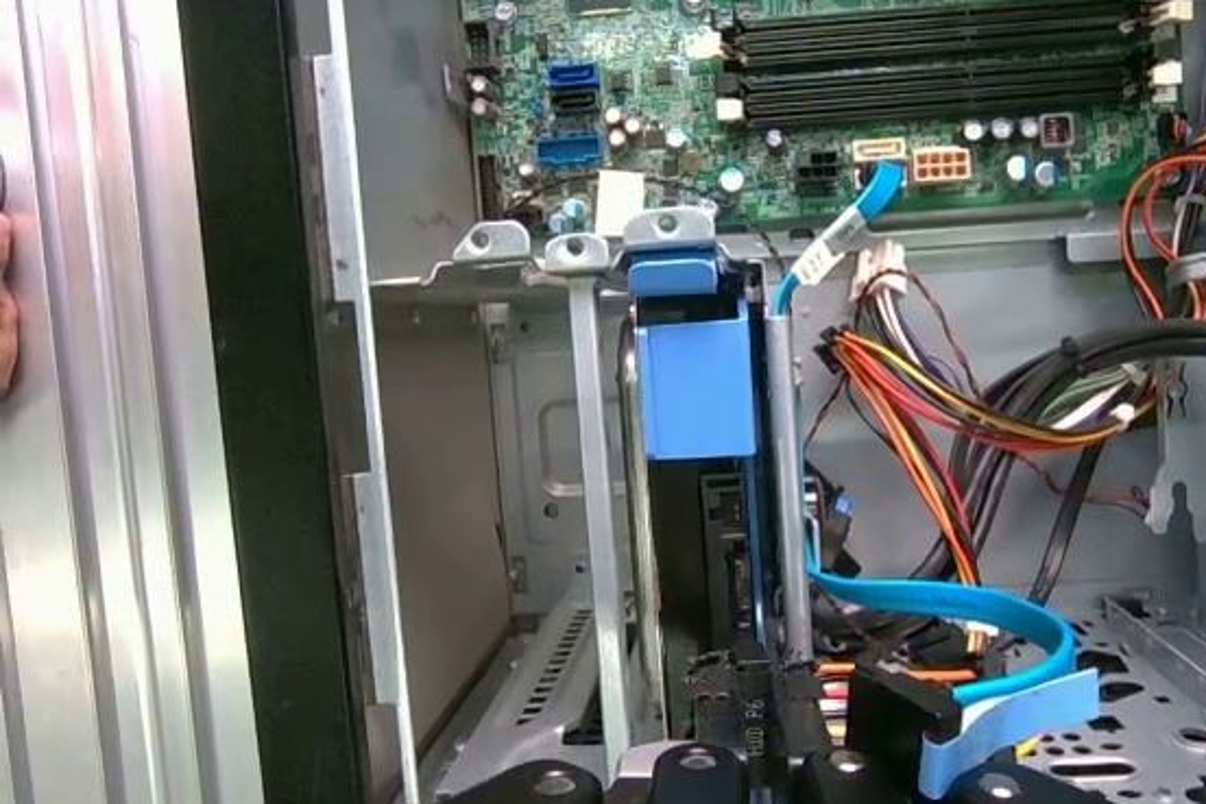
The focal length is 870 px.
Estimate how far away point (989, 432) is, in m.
0.248
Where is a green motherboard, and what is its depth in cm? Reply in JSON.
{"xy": [733, 20], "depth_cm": 29.4}
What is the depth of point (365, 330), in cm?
16.2
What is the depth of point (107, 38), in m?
0.333
